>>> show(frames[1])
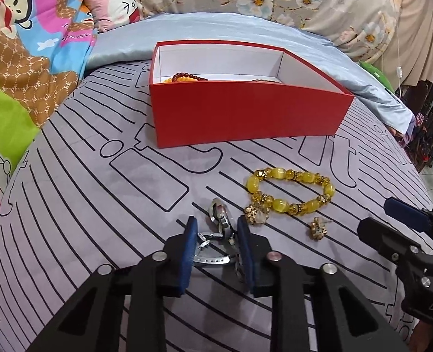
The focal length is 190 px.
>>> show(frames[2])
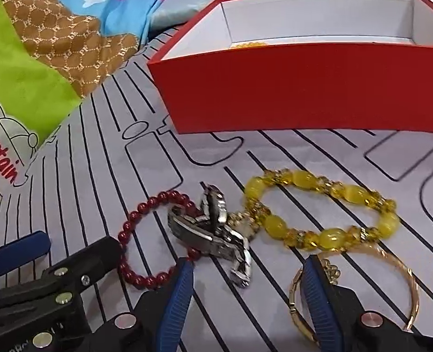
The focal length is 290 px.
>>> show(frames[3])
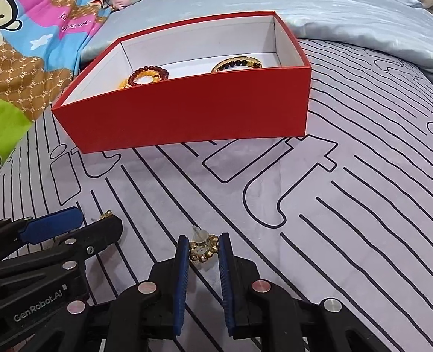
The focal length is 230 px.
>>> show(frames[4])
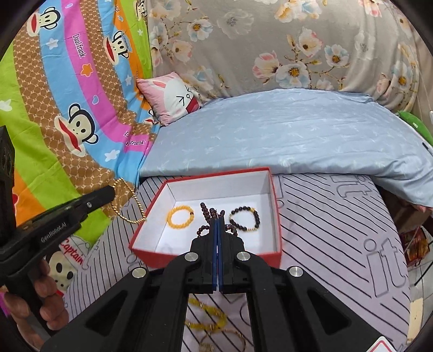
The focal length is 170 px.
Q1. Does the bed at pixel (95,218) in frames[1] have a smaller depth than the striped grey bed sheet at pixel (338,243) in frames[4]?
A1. Yes

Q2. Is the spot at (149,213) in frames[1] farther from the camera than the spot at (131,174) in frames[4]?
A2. No

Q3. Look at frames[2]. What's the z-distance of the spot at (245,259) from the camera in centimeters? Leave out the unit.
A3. 13.6

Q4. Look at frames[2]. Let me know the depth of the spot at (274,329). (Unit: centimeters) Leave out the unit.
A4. 11.6

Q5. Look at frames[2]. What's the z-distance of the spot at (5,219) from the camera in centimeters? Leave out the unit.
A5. 23.9

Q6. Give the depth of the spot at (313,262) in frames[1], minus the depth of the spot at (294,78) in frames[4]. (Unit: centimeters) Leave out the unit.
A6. -71.1

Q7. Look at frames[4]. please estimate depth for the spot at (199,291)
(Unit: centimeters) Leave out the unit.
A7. 6.6

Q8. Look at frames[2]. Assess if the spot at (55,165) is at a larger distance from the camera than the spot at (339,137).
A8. Yes

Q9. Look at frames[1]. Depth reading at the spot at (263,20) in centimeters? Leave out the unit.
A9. 78.4

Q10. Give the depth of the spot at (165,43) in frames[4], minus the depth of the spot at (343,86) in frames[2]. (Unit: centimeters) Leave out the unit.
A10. 64.9

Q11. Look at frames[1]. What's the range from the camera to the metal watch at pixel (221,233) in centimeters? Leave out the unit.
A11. 12.3

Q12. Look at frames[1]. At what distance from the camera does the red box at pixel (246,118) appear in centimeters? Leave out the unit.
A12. 16.3

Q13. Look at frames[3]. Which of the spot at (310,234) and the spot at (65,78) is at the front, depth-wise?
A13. spot at (310,234)

